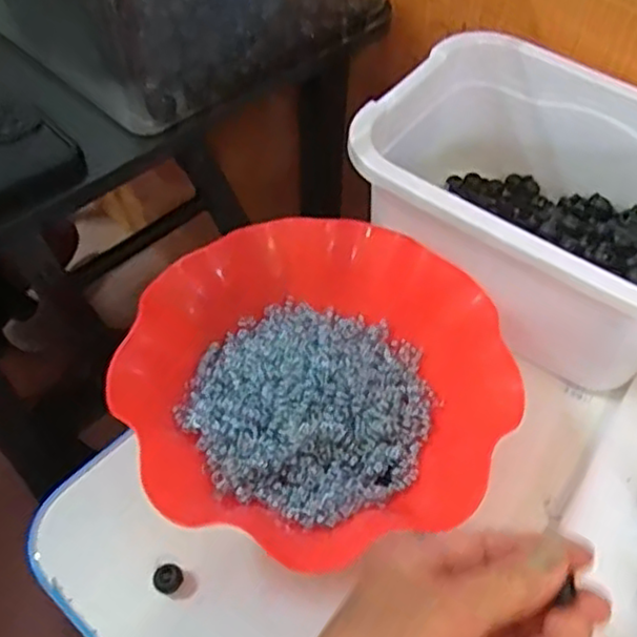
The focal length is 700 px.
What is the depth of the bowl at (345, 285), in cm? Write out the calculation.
Edge pixels: (105, 395), (524, 395)
Actual size ≈ 25.9 cm
Size in the image = 524 - 105 = 419 px
Distance = focal length × actual size / size in the image = 700 × 25.9 / 419 = 43.3 cm
